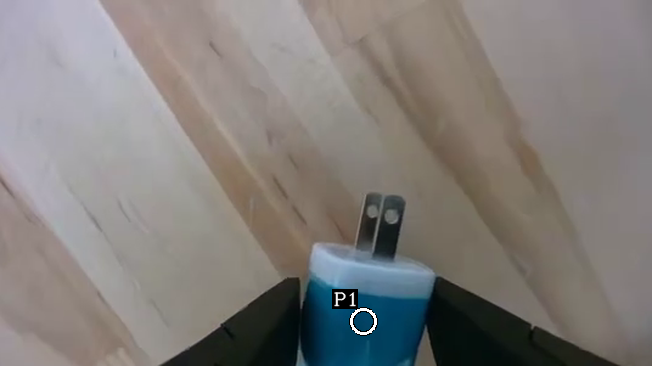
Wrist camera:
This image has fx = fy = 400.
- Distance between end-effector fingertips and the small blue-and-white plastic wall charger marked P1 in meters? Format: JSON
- {"value_m": 0.021}
